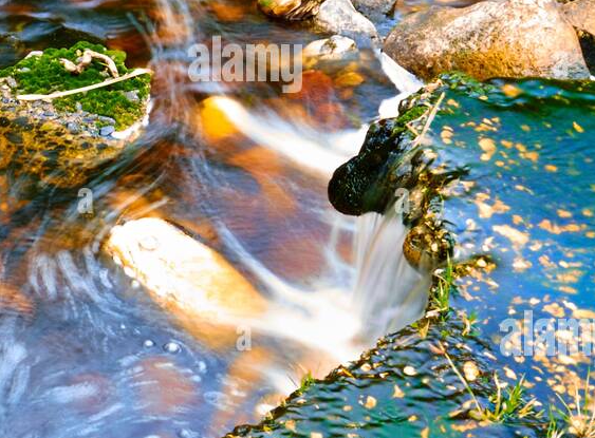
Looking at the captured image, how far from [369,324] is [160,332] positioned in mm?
942

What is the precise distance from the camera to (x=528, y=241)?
162 inches

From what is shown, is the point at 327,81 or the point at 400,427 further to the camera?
the point at 327,81

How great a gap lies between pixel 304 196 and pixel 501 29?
157cm

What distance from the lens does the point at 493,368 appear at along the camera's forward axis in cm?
363

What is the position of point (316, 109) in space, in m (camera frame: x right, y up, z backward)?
(0.11, 0.67, -5.93)

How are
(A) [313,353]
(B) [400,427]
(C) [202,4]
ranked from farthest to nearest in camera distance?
(C) [202,4] > (A) [313,353] > (B) [400,427]

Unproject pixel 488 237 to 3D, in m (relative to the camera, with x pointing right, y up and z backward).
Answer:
(0.79, -0.07, -4.11)

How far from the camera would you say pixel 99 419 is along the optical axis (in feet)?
13.3

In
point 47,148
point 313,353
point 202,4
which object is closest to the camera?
point 313,353

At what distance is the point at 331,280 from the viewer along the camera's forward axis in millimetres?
4789

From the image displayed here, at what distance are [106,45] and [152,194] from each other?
1.53 metres

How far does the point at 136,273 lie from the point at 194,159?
104 centimetres

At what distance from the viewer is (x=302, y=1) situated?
21.9 ft

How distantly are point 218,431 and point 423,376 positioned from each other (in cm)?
95

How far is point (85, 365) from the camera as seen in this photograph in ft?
14.0

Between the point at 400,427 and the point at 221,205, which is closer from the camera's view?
the point at 400,427

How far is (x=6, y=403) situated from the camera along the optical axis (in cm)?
407

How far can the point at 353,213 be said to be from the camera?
5.10 metres

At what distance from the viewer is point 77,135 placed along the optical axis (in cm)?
547

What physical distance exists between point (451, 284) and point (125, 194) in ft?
6.54

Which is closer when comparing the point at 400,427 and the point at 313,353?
the point at 400,427

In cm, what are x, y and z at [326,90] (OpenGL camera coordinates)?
(18, 81, -610)
